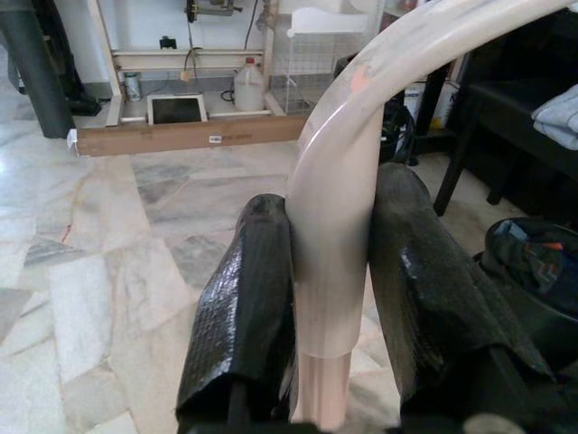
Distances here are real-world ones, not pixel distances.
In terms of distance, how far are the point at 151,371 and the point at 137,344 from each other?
0.253 feet

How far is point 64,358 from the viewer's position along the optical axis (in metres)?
0.802

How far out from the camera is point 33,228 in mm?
1107

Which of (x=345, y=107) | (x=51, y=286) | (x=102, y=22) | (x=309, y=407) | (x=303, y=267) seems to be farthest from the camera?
(x=102, y=22)

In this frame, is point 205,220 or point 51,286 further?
point 205,220

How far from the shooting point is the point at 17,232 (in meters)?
1.089

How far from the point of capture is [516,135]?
954 millimetres

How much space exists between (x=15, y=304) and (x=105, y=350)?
0.924ft

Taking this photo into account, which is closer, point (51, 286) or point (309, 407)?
point (309, 407)

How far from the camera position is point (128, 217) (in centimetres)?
117.3

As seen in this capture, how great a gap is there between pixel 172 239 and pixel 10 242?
0.454 meters

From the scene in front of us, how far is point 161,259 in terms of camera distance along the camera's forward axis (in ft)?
3.419

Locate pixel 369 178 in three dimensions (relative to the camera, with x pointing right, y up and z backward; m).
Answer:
(0.017, 0.007, -0.076)

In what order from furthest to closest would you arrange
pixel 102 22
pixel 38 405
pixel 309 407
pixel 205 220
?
1. pixel 102 22
2. pixel 205 220
3. pixel 38 405
4. pixel 309 407

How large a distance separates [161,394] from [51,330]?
0.321 meters

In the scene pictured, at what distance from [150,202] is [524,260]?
1.087 meters

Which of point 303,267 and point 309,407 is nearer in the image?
point 303,267

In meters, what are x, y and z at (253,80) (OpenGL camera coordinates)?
(-0.170, 0.618, -1.738)

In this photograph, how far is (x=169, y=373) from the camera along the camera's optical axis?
789 millimetres

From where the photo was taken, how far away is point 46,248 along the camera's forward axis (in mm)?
1047

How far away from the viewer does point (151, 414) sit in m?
0.725

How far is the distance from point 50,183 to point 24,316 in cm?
57.8

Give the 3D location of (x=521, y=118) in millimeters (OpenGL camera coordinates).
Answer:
(593, 233, -927)
